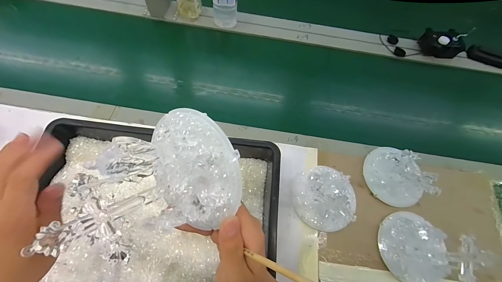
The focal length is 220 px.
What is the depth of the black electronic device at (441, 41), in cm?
64.6
